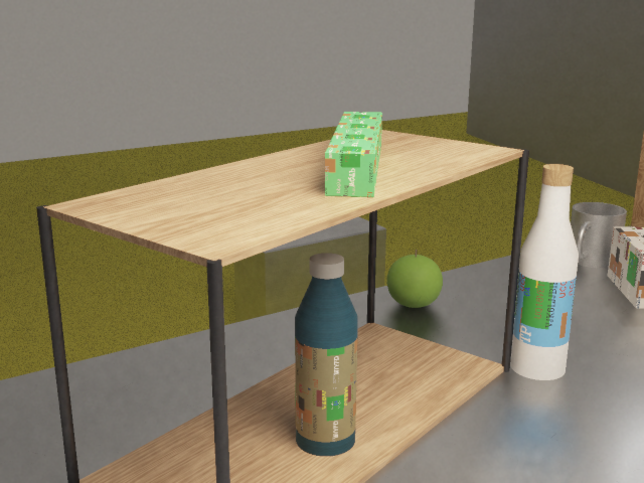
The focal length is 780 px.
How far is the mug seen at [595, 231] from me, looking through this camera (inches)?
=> That's 46.3 in.
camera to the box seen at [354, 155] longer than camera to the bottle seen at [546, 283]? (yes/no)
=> No.
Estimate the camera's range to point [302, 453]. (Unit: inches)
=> Point [302, 453] sits about 28.0 in away.
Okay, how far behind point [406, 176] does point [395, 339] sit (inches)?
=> Point [395, 339] is farther by 9.8 in.
